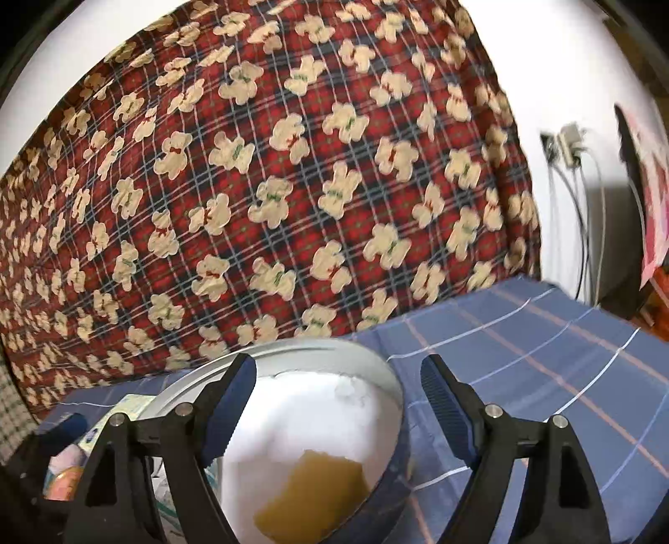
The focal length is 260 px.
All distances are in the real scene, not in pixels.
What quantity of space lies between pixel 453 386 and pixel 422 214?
1.153ft

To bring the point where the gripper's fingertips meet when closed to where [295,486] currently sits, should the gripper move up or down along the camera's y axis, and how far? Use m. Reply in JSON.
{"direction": "down", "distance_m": 0.072}

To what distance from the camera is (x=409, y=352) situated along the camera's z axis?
330 mm

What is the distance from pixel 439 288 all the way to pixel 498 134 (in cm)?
31.6

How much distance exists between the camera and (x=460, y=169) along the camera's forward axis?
0.38m

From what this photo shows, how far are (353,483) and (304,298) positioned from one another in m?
0.32

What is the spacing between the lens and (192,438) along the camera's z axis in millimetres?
60

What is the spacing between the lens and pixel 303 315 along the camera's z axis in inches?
16.49

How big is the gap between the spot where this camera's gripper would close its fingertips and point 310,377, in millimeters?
191

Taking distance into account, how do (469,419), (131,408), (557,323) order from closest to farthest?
(469,419) < (131,408) < (557,323)

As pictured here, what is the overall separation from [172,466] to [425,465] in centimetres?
18.5

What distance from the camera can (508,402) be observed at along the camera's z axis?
189mm

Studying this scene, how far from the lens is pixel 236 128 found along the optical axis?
313mm

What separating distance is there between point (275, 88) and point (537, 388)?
1.724ft

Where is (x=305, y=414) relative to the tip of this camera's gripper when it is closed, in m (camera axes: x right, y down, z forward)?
(-0.036, 0.099, 0.123)

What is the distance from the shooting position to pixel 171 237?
13.22 inches

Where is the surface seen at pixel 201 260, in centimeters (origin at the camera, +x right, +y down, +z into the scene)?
(-21.2, -4.3, 35.8)

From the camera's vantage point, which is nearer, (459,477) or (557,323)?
(459,477)

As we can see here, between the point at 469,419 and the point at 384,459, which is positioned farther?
the point at 384,459

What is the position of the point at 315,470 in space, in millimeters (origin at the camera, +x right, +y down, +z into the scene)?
(-13, 101, 116)

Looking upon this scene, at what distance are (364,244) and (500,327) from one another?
24.1cm

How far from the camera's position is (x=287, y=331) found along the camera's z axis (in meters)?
0.42

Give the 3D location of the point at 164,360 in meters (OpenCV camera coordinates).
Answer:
(-0.328, 0.136, 0.394)

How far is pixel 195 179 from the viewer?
32.1cm

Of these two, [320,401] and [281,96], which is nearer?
[320,401]

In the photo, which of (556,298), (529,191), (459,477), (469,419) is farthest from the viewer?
(529,191)

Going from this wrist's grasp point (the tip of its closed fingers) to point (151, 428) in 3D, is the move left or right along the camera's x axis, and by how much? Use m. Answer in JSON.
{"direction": "left", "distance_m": 0.064}
